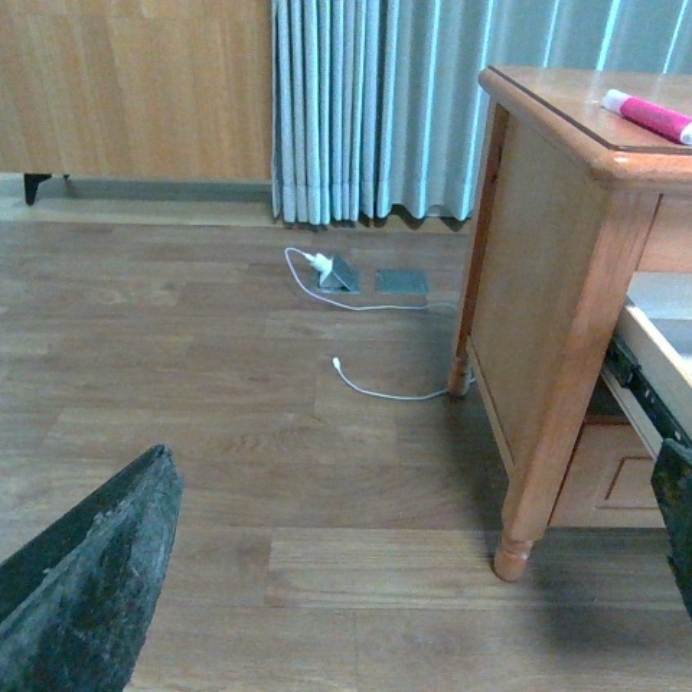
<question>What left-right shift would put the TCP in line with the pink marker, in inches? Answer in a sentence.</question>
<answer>In the left-right direction, the pink marker is displaced from the claw by 8.5 in right.</answer>
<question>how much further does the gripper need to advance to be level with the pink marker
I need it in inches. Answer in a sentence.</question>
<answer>Depth-wise, along the approach, the pink marker lies in front of the fingers by 13.6 in.</answer>
